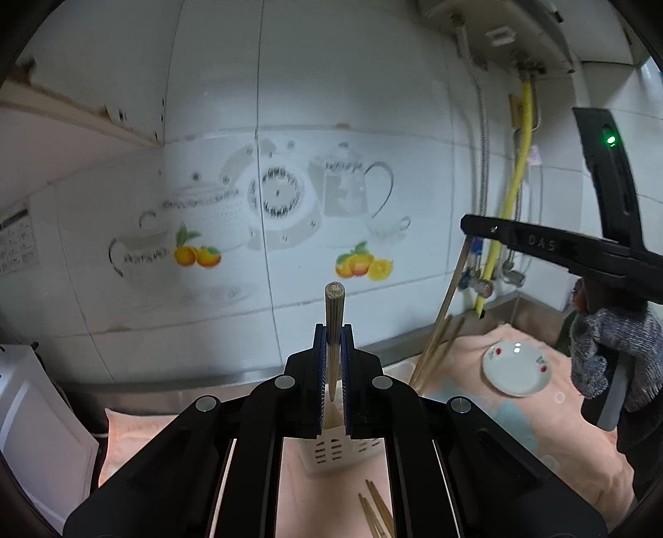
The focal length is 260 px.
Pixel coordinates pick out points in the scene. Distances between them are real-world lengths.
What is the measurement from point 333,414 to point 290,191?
0.932 feet

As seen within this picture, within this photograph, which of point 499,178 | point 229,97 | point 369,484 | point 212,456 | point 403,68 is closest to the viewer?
point 212,456

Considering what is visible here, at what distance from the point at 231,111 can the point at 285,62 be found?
0.10 meters

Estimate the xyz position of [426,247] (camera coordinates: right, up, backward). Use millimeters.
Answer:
(163, 36, -431)

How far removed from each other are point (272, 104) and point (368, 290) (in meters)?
0.32

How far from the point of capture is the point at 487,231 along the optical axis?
17.6 centimetres

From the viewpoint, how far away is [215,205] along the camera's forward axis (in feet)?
0.96

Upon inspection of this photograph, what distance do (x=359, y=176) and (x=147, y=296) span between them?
352 mm

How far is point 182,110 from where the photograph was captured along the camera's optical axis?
0.769ft

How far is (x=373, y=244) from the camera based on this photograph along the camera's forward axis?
0.39 meters

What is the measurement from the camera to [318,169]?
32.6 cm

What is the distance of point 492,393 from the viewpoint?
41.8 centimetres

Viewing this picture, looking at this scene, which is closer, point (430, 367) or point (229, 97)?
point (229, 97)

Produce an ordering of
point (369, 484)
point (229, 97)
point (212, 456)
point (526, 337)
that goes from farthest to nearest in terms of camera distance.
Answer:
point (526, 337) → point (369, 484) → point (229, 97) → point (212, 456)

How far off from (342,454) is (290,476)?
102mm

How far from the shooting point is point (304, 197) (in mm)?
332

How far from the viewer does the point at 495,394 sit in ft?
1.35

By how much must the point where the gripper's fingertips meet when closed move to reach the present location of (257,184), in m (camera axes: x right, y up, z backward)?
(-0.098, 0.141, -0.174)

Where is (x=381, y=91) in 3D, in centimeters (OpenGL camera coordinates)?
(7.2, 26.6, -31.5)

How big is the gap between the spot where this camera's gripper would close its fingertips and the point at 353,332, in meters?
0.32

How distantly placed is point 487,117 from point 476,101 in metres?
0.05

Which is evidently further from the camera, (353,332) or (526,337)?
(526,337)

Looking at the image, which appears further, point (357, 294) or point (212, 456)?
point (357, 294)

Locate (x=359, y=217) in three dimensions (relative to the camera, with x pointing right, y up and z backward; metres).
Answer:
(0.037, 0.073, -0.369)

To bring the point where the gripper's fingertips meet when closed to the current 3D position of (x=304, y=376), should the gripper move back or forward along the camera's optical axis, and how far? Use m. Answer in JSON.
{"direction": "back", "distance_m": 0.045}

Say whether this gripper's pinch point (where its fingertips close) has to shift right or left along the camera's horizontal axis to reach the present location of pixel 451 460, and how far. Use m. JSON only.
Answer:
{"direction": "right", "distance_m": 0.034}

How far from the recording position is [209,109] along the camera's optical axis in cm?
24.8
